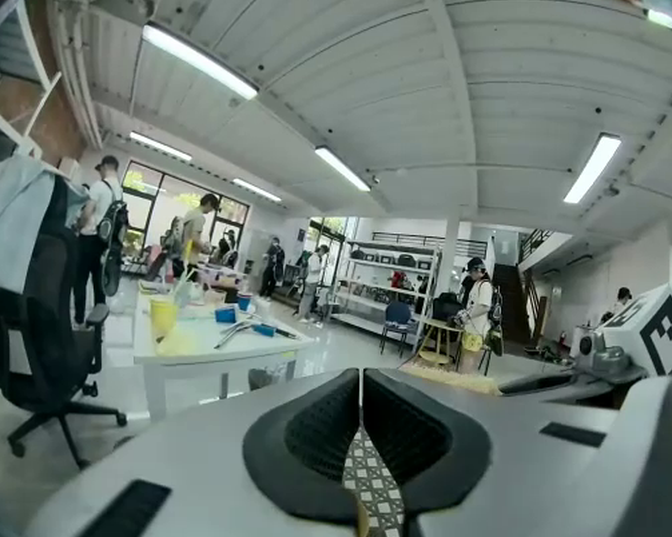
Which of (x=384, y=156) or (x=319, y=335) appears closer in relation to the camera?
(x=384, y=156)

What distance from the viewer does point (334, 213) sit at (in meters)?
4.920

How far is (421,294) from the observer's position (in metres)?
3.211

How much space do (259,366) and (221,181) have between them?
5.354 metres

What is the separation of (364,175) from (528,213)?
306.6 centimetres

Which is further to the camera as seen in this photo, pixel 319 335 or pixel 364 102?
pixel 319 335

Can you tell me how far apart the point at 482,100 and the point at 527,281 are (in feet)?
14.957

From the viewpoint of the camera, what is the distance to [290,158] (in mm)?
3253

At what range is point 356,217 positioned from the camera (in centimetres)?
463.2

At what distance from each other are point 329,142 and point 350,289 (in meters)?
2.928

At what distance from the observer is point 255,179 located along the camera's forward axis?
164.27 inches

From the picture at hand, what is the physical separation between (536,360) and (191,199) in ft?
25.571

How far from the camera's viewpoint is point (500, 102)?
3.771 ft

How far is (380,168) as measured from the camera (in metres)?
3.045

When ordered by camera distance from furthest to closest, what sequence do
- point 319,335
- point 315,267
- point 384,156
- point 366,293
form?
1. point 366,293
2. point 315,267
3. point 319,335
4. point 384,156

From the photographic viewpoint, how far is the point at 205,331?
0.609 meters

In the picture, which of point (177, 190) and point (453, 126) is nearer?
point (453, 126)

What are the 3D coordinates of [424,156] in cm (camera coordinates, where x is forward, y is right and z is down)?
(239.5, 118.1, -154.9)

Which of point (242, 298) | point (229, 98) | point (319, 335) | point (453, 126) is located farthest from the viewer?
point (319, 335)

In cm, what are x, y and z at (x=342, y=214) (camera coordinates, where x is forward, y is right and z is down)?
(480.6, 15.0, -132.0)

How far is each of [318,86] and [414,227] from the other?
3570 millimetres

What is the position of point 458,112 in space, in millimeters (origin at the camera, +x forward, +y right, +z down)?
(1497, 1191, -1584)

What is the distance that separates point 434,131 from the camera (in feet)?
6.163
